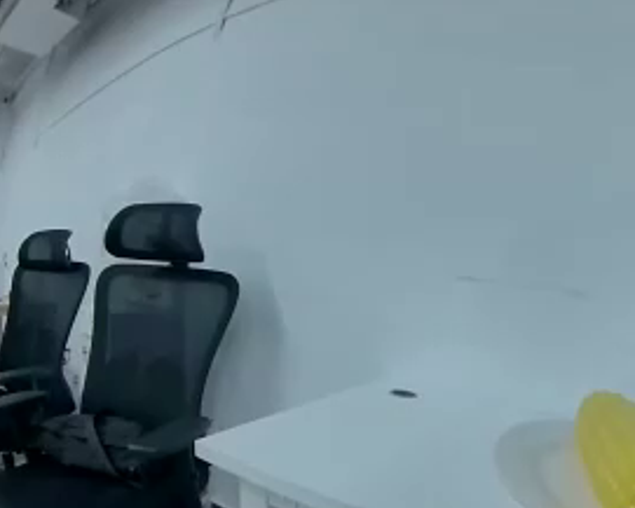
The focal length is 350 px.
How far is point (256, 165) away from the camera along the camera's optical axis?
4.522 feet

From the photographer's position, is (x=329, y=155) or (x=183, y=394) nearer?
(x=183, y=394)

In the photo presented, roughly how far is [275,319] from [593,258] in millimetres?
969

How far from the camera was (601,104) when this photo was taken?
2.518 ft

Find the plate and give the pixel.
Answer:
(556, 490)

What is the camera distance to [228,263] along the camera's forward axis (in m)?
1.378

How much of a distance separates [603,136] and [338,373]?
3.248 ft

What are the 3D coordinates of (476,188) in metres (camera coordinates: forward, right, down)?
(0.908, 0.403, -0.193)

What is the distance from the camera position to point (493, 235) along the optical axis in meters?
0.857

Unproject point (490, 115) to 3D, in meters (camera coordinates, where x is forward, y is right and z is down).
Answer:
(0.928, 0.439, -0.405)

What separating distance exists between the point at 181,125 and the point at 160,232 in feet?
2.488

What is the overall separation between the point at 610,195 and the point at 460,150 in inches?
16.11

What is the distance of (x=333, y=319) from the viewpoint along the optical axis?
1.078 metres

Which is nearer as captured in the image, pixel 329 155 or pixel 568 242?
pixel 568 242

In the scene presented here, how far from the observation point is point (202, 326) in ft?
3.689

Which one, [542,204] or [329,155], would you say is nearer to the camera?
[542,204]

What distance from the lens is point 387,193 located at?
1.054 metres

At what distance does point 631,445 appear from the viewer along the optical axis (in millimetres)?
101
